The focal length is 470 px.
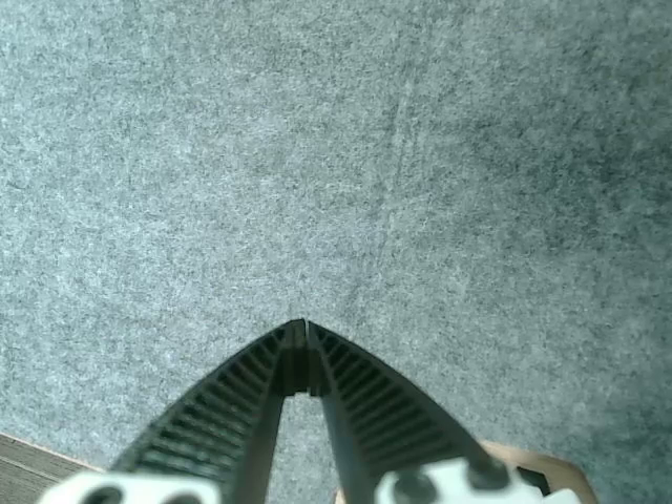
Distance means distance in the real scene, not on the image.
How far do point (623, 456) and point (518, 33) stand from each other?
0.667 feet

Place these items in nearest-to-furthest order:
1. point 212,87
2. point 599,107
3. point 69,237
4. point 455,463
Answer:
1. point 455,463
2. point 599,107
3. point 212,87
4. point 69,237

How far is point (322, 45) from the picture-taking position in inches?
9.23

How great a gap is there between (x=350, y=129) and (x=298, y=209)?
0.048m

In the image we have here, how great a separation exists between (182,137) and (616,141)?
213 mm

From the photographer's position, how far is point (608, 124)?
21.3 cm

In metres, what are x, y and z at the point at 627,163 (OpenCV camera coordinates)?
(0.132, -0.040, 0.213)

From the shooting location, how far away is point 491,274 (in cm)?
23.0

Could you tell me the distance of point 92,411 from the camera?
0.287 meters

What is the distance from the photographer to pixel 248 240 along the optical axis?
254 millimetres

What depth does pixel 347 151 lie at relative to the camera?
0.780ft

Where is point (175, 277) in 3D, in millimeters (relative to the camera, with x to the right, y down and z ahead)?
(-89, 14, 266)

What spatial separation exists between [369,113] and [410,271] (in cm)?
8.1

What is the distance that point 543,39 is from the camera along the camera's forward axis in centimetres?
21.4

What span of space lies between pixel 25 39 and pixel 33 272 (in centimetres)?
13.4

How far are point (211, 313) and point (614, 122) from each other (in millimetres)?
220

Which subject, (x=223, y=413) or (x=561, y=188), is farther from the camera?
(x=561, y=188)

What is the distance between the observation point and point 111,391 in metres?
0.283

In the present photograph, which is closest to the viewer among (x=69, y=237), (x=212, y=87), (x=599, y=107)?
(x=599, y=107)

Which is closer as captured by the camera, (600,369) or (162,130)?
(600,369)

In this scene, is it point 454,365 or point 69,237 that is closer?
point 454,365

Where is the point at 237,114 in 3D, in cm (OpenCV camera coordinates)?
(-5.0, -7.2, 24.8)

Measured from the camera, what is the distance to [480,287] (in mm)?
232
